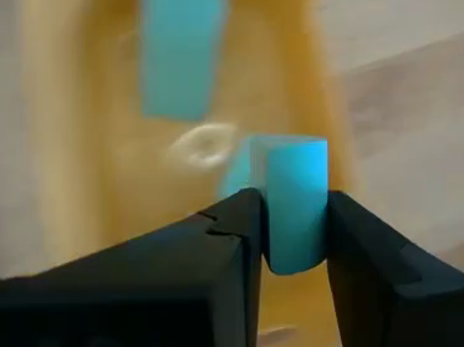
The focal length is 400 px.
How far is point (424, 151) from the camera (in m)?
0.20
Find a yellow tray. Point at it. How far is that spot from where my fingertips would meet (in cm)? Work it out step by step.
Where the fingertips would meet: at (289, 213), depth ≈ 11.0 cm
Yellow tray: at (125, 183), depth ≈ 17.6 cm
Ahead = object depth - fingertip depth = 17.6 - 11.0 = 6.6 cm
Right of the fingertips ≈ -6.5 cm
Down from the fingertips ≈ -0.1 cm
Total distance = √(ahead² + right² + down²) = √(6.6² + (-6.5)² + (-0.1)²) = 9.3 cm
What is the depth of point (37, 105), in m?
0.12
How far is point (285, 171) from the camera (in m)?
0.09
